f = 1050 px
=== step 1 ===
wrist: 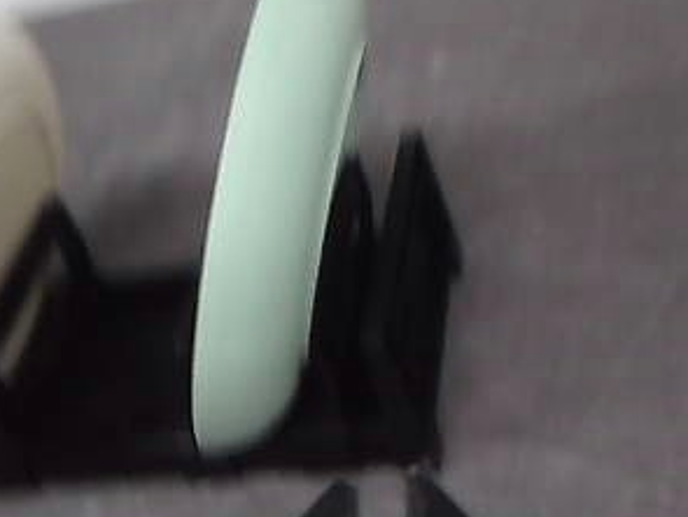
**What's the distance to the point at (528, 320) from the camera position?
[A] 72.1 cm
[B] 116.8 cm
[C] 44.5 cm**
[C] 44.5 cm

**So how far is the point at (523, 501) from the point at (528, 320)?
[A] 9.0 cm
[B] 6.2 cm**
[A] 9.0 cm

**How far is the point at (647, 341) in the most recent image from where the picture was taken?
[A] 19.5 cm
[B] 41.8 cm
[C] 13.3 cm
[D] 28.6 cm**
[B] 41.8 cm

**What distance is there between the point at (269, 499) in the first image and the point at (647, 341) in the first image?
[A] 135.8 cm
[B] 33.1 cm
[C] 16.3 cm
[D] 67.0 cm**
[C] 16.3 cm

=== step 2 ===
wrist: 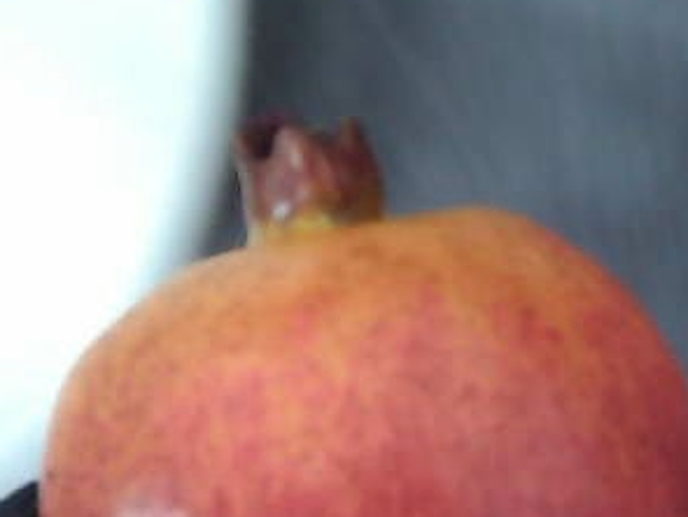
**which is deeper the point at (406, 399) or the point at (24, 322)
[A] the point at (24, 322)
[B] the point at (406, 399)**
[A] the point at (24, 322)

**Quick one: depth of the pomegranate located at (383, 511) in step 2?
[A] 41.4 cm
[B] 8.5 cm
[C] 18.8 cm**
[B] 8.5 cm

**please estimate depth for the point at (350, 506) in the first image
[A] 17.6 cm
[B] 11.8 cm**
[B] 11.8 cm

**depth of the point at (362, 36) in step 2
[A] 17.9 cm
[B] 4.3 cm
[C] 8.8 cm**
[A] 17.9 cm

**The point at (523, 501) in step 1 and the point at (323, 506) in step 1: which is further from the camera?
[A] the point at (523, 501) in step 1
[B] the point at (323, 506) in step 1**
[A] the point at (523, 501) in step 1

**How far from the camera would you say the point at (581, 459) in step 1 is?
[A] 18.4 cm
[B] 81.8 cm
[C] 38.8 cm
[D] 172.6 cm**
[C] 38.8 cm

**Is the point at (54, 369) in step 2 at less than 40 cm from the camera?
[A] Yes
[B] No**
[A] Yes

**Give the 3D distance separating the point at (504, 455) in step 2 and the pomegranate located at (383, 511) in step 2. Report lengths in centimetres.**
1.1 cm.

